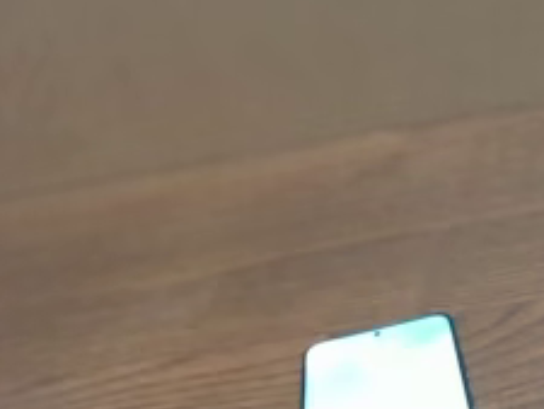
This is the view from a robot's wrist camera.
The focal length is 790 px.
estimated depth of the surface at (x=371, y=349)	37.6 centimeters.
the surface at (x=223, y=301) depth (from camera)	47.4 centimeters.
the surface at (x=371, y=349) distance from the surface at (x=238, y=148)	31.8 centimeters.
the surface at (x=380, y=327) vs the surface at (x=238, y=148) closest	The surface at (x=380, y=327).
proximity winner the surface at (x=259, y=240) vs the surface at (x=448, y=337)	The surface at (x=448, y=337).
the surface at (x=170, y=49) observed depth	63.5 centimeters.
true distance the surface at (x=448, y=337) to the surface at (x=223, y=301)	15.5 centimeters.
